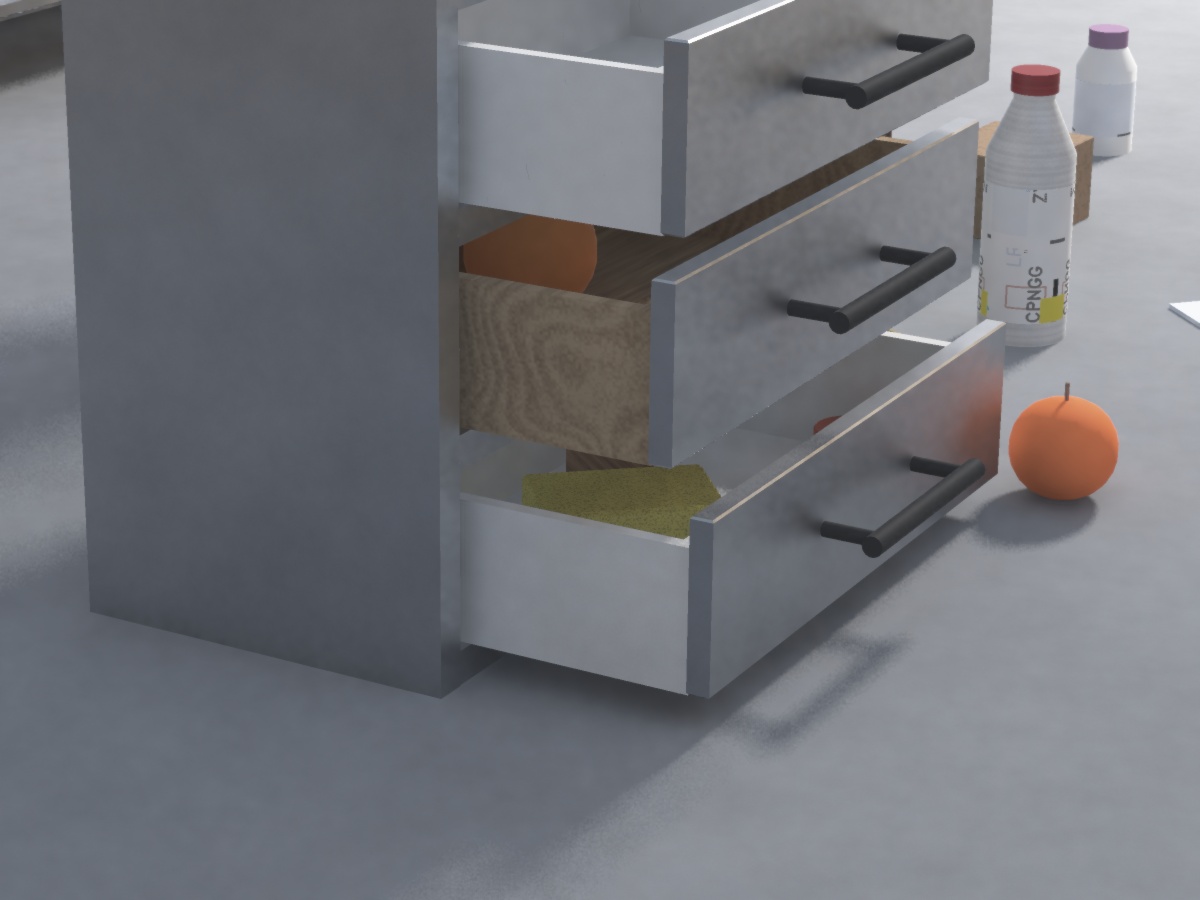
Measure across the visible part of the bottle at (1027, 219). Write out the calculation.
True size ≈ 17.6 cm
Edges: (1020, 346), (1036, 64)
Apparent size = √((1036 - 1020)² + (346 - 64)²) = 282 px
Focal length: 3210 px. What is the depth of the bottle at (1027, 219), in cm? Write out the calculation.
Depth = focal length · true size / apparent size = 3210 · 17.6 / 282 = 200.3 cm
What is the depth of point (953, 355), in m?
1.657
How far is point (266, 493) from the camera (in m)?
1.520
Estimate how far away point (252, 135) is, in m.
1.461
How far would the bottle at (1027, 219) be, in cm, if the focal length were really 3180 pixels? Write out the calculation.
Depth = focal length · true size / apparent size = 3180 · 17.6 / 282 = 198.5 cm
